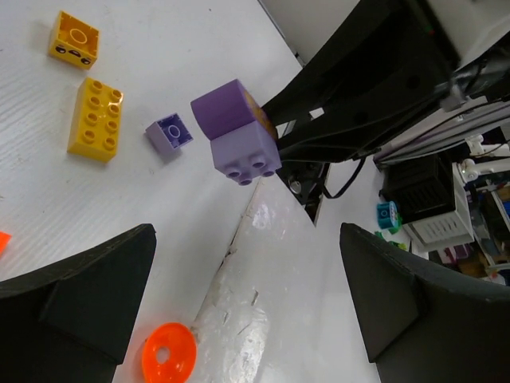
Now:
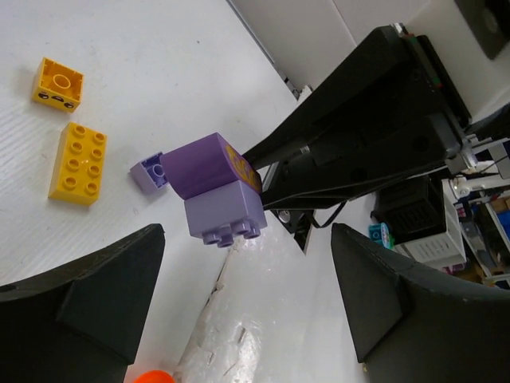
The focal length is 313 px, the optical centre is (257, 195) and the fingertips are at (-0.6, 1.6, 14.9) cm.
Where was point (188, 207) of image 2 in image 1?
[214, 146]
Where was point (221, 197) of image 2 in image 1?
[241, 135]
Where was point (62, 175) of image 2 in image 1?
[81, 129]
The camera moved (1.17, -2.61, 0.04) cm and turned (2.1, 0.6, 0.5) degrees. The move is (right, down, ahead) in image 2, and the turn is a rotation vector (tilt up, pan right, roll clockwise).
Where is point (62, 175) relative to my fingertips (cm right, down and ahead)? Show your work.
Match in image 1: (81, 129)
Lens distortion: small
Without the rotation = (81, 129) rotated by (-2.1, -0.6, -0.5) degrees = (77, 142)
Parallax in y = 142 - 175 = -33 px
Pixels from centre = 142 - 195 = -53 px
Depth = (focal length * move down - pixels from centre * move ahead) / parallax = (313 * (-2.61) - (-53) * 0.04) / (-33) = (-816.93 - (-2.12)) / (-33) = -814.81 / (-33) = 24.7 cm
Right of the camera: about -15.6 cm
Down from the camera: about -1.6 cm
Offset = (right, down, depth) - fingertips = (-15.6, -1.6, 24.7) - (-0.6, 1.6, 14.9) = (-15.0, -3.2, 9.8) cm
Between the fingers? no
